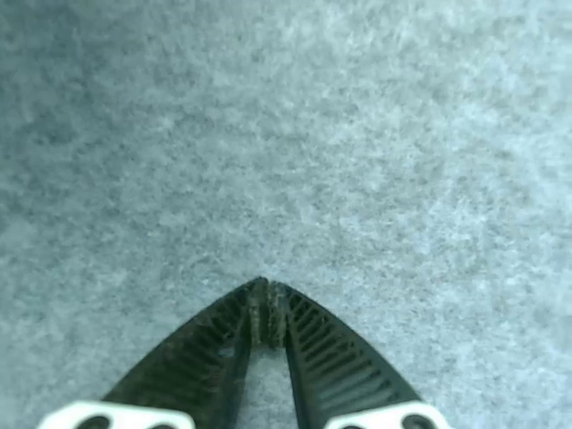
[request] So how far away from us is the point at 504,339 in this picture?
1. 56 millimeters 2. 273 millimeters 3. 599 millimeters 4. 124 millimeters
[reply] 4. 124 millimeters
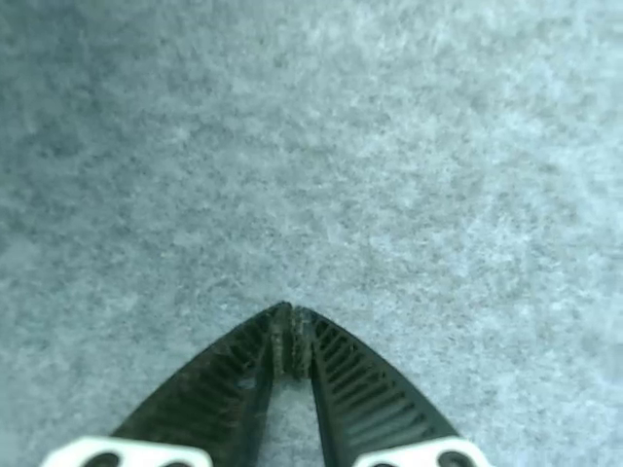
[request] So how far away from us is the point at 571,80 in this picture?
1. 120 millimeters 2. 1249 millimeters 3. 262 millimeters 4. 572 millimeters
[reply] 1. 120 millimeters
